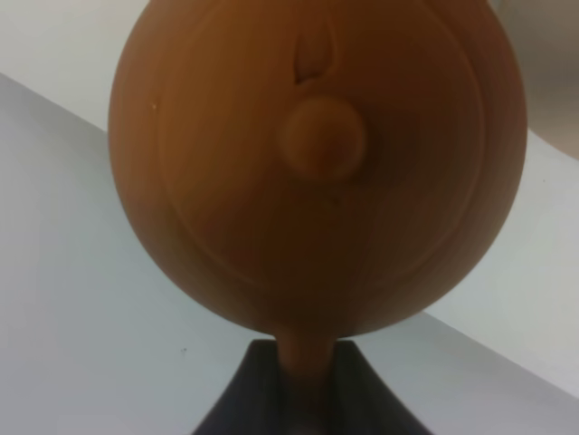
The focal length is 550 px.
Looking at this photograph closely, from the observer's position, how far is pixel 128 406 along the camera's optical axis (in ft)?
1.350

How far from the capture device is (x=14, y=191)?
414mm

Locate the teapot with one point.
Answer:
(317, 163)

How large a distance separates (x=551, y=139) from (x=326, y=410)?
0.173 meters

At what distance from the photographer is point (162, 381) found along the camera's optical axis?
42.0 cm

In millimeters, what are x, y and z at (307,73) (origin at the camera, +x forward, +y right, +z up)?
(90, 2, 24)

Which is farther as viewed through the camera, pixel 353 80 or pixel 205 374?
pixel 205 374

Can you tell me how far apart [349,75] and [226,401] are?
2.28 inches

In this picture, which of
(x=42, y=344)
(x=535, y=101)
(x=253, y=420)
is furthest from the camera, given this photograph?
(x=42, y=344)

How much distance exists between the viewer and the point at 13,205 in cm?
41.3

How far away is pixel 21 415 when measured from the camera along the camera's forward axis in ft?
1.308

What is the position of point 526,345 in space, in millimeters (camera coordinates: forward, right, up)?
(400, 167, -90)

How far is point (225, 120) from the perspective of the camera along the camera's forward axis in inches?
3.62

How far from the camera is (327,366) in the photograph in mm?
107

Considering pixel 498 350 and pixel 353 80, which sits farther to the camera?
pixel 498 350

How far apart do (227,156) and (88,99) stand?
32.5 centimetres

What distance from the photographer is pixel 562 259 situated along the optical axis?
29.6cm

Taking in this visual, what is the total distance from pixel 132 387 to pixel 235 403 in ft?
1.161
